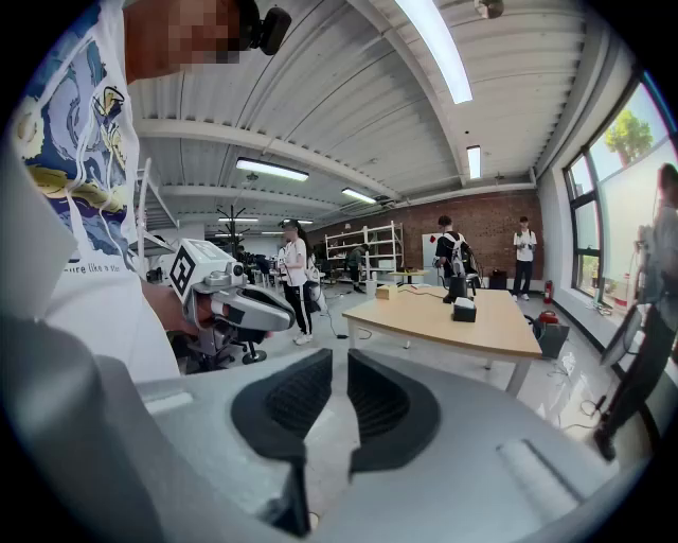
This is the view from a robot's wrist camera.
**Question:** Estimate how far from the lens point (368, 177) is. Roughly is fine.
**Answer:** Looks like 333 centimetres.

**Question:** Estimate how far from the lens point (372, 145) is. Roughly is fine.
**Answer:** Looks like 219 centimetres.

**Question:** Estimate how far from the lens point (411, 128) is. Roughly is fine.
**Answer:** Looks like 172 centimetres.

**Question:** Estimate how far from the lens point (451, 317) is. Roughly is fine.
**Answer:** Looks like 73 centimetres.

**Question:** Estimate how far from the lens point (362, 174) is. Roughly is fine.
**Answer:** Looks like 320 centimetres.

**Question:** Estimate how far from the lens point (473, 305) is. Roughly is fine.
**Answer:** Looks like 65 centimetres.

